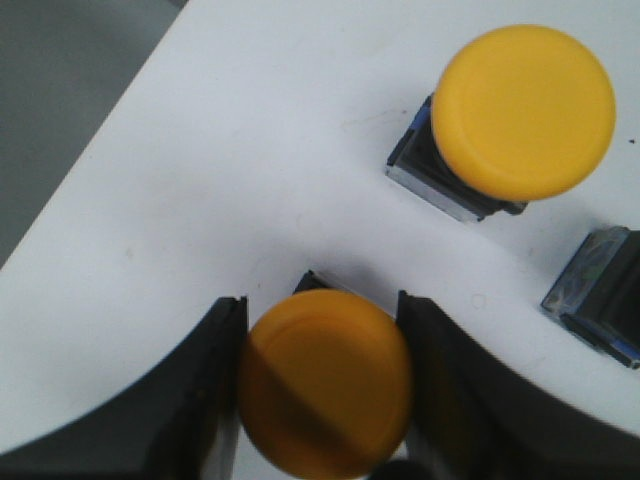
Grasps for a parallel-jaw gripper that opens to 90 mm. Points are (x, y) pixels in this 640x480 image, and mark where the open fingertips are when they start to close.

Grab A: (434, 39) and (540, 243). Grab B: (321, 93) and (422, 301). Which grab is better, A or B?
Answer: A

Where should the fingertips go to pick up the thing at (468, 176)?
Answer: [[416, 50], [551, 234]]

